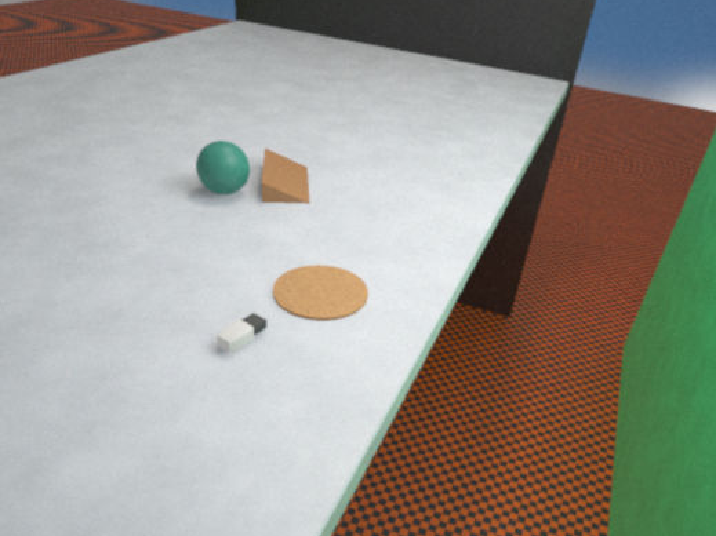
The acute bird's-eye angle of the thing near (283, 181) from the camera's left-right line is 85 degrees.
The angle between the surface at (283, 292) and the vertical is 89 degrees.
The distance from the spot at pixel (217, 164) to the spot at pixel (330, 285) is 24.1 cm.
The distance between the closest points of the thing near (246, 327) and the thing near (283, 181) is 26.2 cm.
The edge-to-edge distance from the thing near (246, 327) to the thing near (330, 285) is 3.5 cm.
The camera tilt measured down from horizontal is 31 degrees.
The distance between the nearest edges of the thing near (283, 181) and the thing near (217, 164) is 1.6 cm.
